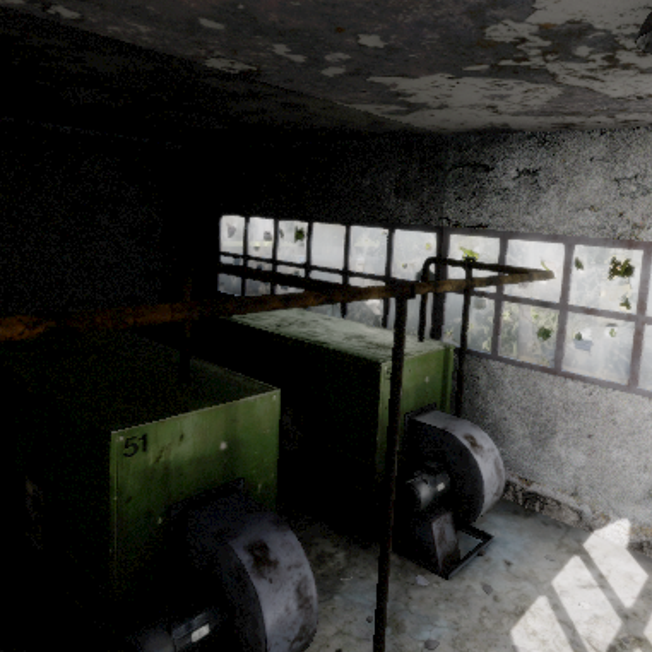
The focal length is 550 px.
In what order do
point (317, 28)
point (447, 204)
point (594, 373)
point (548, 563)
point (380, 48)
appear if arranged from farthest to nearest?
point (594, 373)
point (447, 204)
point (548, 563)
point (380, 48)
point (317, 28)

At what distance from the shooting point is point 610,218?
27.3 ft

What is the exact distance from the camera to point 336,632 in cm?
733

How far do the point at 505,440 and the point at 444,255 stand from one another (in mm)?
3801

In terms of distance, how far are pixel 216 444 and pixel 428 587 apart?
12.8ft

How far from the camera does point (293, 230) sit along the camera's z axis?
2804 cm

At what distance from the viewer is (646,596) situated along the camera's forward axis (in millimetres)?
7713

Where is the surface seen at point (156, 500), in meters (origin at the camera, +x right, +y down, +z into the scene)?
(-1.68, 1.76, 6.21)

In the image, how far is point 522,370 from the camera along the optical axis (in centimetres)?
982

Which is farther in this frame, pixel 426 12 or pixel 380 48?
pixel 380 48

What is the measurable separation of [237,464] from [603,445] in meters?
6.08

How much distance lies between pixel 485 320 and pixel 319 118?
19699 mm

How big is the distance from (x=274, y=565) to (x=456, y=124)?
7237 millimetres

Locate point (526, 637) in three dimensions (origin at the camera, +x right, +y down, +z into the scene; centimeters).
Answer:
(261, 395, 708)

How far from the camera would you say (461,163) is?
10.2 metres

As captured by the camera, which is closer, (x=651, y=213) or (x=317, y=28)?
(x=317, y=28)

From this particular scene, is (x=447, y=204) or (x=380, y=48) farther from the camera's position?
(x=447, y=204)

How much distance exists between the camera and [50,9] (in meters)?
5.27

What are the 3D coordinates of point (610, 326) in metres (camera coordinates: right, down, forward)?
(16.24, -0.01, 29.20)

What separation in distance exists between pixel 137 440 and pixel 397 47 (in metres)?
4.70

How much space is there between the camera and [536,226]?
9267mm

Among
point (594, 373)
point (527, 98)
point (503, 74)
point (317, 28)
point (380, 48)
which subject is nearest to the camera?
point (317, 28)

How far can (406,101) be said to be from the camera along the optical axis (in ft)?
25.1
